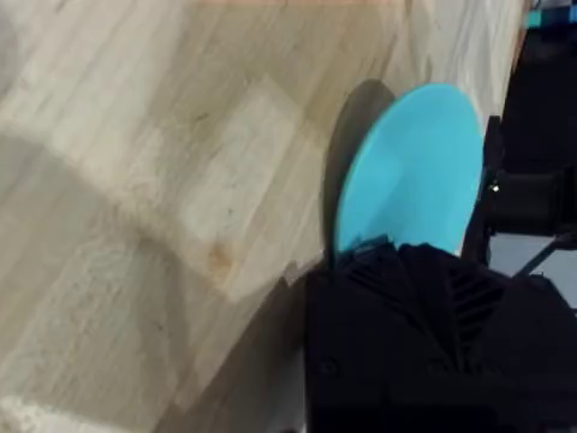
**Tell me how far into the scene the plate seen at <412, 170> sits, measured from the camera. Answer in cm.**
Its depth is about 19.5 centimetres.

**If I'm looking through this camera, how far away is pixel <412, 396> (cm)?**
Maybe 11.0 centimetres.

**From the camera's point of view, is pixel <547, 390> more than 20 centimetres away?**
no

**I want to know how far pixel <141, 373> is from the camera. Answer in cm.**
It's 10.6 centimetres away.

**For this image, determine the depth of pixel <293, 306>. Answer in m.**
0.164 metres.

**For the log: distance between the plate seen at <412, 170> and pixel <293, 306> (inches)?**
Somewhere around 3.2 inches.

